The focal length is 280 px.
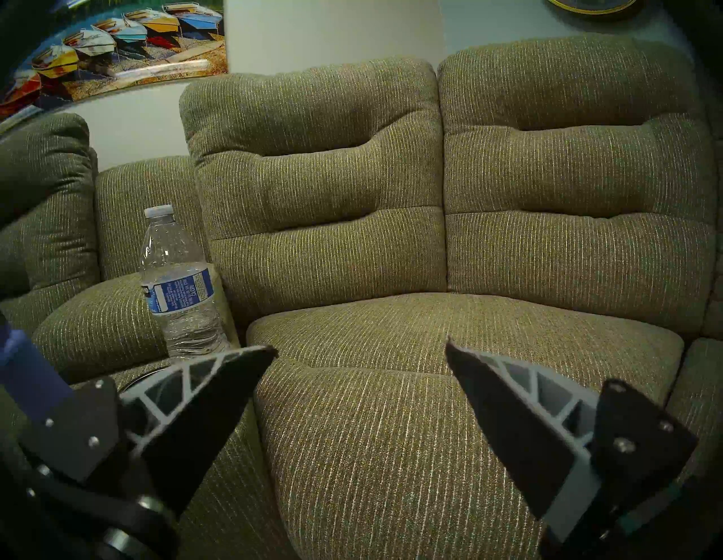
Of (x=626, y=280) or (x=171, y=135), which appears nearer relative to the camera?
(x=626, y=280)

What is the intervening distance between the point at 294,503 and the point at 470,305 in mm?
468

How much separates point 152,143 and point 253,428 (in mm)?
1083

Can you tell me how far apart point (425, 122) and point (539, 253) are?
0.43 meters

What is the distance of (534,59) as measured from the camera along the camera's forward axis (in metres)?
0.52

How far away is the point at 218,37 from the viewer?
2.894ft

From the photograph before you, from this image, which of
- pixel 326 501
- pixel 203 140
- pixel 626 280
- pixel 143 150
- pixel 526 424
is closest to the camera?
pixel 526 424

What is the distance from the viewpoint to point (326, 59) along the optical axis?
1.10m

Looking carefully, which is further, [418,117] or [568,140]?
[418,117]

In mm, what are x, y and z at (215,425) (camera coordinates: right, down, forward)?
(-40, 43, 72)

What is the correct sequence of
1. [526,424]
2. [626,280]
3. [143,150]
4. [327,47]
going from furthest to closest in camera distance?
[327,47] → [143,150] → [626,280] → [526,424]

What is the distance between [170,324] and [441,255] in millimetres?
607

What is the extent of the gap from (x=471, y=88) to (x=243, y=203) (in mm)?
634

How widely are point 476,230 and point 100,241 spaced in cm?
96.5

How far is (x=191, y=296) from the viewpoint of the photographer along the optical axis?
10.22 inches

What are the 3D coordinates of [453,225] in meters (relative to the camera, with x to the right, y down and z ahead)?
(0.242, -0.124, 0.685)

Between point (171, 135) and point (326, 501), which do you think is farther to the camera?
point (171, 135)

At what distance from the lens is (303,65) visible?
1.06 meters

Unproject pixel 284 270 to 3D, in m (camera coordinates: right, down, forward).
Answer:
(-0.180, -0.011, 0.670)

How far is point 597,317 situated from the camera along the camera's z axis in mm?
455

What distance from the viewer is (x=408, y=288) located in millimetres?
694

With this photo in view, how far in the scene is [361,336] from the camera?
47.3cm

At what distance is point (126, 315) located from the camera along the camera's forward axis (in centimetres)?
34.6
